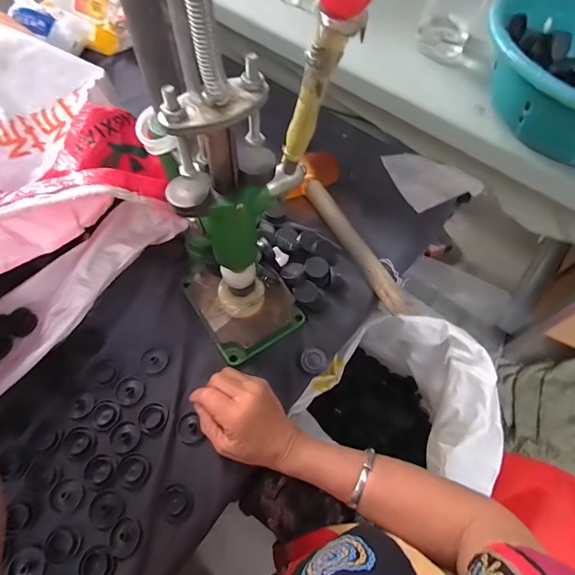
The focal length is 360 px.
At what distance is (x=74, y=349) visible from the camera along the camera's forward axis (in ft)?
1.476

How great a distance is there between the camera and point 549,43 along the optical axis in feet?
1.390

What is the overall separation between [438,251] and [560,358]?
0.431 m

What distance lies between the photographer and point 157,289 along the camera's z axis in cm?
48.6

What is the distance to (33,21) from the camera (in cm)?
66.7

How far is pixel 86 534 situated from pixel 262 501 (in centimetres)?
19.6

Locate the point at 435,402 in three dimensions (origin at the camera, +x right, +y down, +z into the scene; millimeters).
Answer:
(247, 192, 604)

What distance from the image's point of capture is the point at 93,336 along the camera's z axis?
17.92 inches

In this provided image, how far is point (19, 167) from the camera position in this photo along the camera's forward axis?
17.98 inches

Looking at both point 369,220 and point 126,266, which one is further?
point 369,220

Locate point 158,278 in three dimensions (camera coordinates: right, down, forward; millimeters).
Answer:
(-175, -13, 492)

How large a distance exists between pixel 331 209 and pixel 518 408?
0.779 m

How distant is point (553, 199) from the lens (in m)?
0.539

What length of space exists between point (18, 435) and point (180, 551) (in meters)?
0.224

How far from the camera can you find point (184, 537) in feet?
1.217

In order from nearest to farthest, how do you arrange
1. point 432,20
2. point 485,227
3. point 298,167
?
1. point 298,167
2. point 432,20
3. point 485,227

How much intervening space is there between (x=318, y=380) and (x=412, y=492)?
0.271 meters

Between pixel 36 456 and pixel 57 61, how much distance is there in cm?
50.6

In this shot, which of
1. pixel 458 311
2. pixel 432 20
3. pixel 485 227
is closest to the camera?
pixel 432 20

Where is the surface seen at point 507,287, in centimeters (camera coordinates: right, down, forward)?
(63.1, -0.1, 103.9)

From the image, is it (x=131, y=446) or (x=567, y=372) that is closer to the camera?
(x=131, y=446)

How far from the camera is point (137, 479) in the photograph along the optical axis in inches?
15.34
